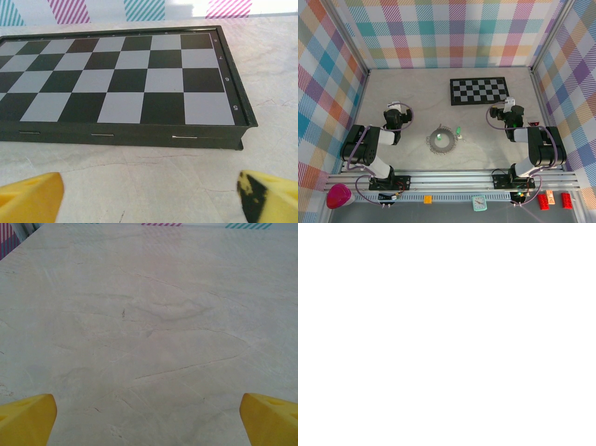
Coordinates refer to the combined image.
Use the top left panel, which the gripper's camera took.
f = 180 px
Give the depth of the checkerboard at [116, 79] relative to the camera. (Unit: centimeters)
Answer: 20.7
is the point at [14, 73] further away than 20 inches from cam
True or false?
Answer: False
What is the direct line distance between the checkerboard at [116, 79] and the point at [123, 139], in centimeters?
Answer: 7.0
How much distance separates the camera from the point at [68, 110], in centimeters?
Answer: 18.3
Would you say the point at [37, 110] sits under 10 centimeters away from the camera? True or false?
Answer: False
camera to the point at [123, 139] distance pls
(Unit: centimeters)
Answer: 18.5
